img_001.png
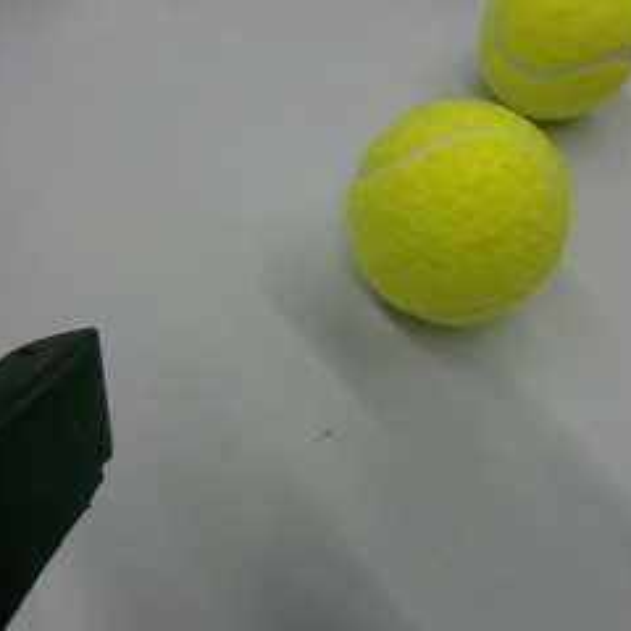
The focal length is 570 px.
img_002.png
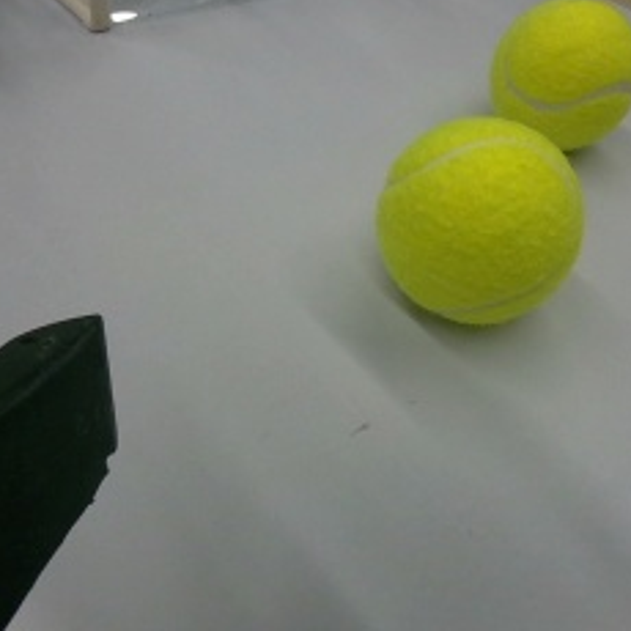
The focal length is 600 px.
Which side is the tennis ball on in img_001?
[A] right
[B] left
A
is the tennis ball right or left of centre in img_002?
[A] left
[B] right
B
